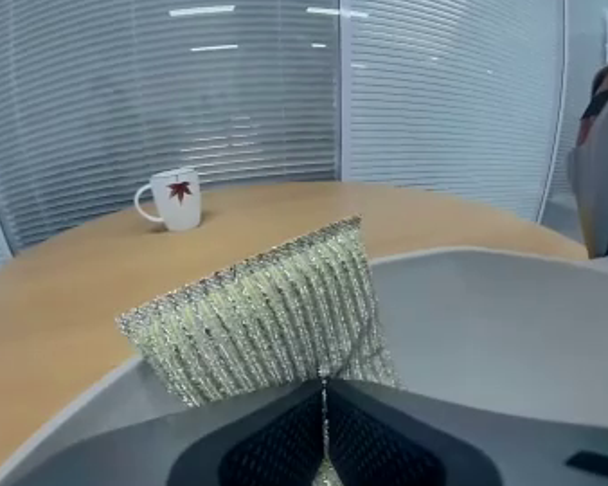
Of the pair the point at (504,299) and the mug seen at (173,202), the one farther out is the mug seen at (173,202).
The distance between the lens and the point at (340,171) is 81.5 centimeters.
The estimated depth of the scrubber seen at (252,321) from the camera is 10.9 centimeters.
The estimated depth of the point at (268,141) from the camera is 74.7 centimeters.
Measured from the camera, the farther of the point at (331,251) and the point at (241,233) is the point at (241,233).
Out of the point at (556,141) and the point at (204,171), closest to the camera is the point at (204,171).
